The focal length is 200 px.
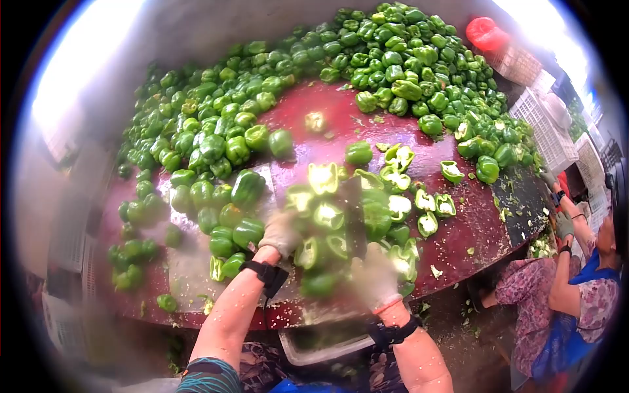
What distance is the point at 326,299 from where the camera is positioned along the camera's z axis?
17.16 inches

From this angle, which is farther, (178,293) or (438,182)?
(438,182)

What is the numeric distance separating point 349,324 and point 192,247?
19.16 inches

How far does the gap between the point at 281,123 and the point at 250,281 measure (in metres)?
0.565

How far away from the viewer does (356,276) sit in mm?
322

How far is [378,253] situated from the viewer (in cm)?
32.7

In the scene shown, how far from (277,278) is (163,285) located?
1.414 feet

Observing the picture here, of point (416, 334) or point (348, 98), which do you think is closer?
point (416, 334)

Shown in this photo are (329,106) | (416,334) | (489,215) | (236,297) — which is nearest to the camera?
(416,334)

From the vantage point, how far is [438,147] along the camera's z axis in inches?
24.35

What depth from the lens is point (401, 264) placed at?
0.428 meters

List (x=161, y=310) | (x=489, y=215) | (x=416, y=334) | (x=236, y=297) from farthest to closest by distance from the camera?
(x=489, y=215)
(x=161, y=310)
(x=236, y=297)
(x=416, y=334)

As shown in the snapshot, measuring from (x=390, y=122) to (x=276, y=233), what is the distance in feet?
1.871

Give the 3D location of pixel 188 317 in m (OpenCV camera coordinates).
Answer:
(-0.385, 0.312, 0.432)

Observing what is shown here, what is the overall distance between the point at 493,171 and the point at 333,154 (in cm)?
56.4

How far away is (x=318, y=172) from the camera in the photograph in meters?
0.518

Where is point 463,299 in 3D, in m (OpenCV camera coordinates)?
(0.644, 0.403, 0.675)

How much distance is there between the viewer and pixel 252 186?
512mm

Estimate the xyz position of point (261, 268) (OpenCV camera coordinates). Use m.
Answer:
(-0.110, 0.107, 0.349)

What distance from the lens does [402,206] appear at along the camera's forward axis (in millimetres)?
486

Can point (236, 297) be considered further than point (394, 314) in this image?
Yes

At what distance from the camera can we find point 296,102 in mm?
725

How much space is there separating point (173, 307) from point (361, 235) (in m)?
0.565
